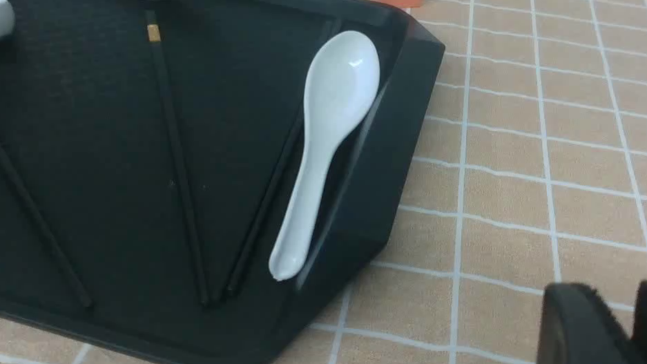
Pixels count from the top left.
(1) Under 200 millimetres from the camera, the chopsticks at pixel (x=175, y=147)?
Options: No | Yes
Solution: No
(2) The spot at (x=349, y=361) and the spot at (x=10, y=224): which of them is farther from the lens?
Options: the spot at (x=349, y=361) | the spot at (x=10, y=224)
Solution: the spot at (x=10, y=224)
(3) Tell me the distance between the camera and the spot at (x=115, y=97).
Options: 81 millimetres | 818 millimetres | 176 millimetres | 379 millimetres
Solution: 379 millimetres
